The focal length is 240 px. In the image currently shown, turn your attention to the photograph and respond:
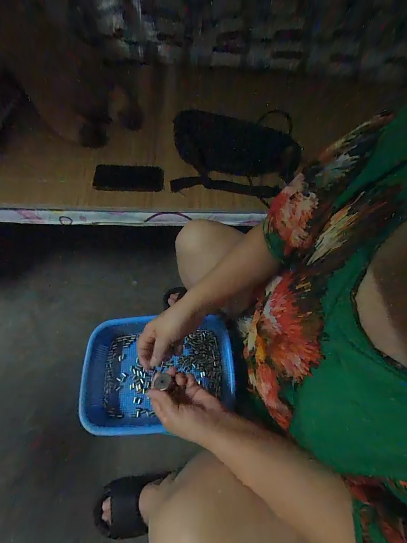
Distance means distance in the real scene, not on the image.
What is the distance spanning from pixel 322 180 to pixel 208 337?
401 mm

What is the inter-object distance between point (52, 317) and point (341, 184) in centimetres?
98.2

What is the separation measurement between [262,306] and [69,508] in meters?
0.85

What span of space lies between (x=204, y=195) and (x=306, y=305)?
423 mm

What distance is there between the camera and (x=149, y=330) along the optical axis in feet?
1.34

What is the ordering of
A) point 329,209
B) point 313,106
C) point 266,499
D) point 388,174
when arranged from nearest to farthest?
point 388,174 → point 329,209 → point 266,499 → point 313,106

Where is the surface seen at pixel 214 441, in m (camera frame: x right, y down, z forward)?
(0.015, 0.234, 0.330)

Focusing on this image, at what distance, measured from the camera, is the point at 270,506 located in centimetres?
29.3

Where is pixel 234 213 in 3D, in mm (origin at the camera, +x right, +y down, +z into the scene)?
(75, -142, 587)

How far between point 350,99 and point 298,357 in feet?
1.60

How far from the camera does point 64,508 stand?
707mm

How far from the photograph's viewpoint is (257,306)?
1.601 ft

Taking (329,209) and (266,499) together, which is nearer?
(329,209)

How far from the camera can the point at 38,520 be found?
66.3cm

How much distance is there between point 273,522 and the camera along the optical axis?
0.29 m

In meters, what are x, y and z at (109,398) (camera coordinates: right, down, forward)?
(-0.196, 0.264, 0.500)

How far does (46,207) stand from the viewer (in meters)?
0.57

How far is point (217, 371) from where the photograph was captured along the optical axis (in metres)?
0.52

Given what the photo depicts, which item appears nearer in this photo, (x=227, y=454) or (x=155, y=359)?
(x=227, y=454)

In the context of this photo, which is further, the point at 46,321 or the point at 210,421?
the point at 46,321

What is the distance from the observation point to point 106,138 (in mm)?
629

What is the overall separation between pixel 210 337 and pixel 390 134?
1.534 feet

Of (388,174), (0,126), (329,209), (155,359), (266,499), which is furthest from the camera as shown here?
(0,126)
